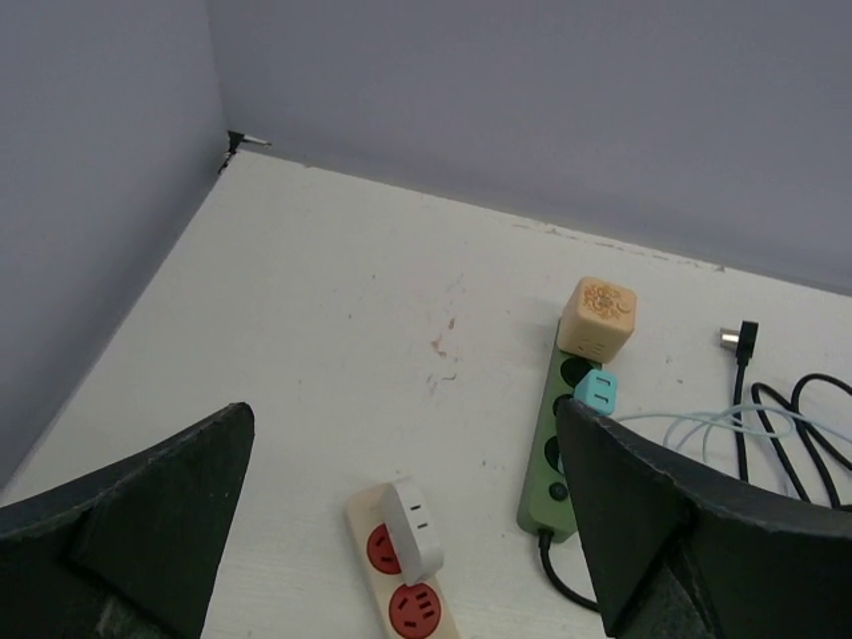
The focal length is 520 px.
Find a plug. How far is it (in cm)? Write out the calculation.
Position in the image: (409, 522)
Opposite edges: (395, 480), (427, 578)
Span in the image = sqrt((427 - 395)^2 + (578 - 480)^2) = 103 px
Physical span ≈ 6.4 cm
Depth = focal length * physical span / span in the image = 520 * 6.4 / 103 = 32.3 cm
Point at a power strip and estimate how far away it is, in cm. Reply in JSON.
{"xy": [413, 611], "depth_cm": 35.4}
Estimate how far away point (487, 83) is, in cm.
57.6
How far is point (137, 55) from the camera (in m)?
0.471
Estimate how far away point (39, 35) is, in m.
0.363
